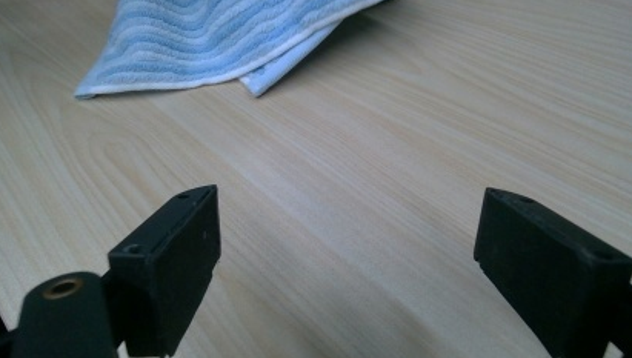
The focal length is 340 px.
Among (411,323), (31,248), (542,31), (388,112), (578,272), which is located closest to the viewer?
(578,272)

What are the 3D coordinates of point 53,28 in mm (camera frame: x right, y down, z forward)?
(-203, -117, 255)

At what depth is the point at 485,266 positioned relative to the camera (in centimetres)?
9.3

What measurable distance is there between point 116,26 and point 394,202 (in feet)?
0.650

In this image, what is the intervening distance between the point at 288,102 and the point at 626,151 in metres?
0.184

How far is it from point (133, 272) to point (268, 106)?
14.8 cm

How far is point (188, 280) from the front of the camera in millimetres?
77

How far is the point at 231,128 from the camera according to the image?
0.616ft

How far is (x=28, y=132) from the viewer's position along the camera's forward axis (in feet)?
0.620

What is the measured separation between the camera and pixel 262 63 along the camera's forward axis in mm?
205

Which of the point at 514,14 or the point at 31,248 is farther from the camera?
the point at 514,14

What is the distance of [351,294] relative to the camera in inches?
5.22

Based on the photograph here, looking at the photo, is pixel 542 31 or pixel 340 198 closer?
pixel 340 198

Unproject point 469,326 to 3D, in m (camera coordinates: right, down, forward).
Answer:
(0.057, 0.055, 0.124)

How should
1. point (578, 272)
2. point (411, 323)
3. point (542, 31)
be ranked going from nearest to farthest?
point (578, 272)
point (411, 323)
point (542, 31)

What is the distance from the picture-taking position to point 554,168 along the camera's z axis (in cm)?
16.9

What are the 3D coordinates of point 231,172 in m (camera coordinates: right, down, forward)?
(-0.043, -0.003, 0.169)

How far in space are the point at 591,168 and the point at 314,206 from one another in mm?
142

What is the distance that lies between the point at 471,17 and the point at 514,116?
0.361ft

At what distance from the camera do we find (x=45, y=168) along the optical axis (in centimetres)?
17.4

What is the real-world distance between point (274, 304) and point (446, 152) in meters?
0.115

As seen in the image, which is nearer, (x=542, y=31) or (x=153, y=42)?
(x=153, y=42)

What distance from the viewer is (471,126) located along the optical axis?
7.34 inches
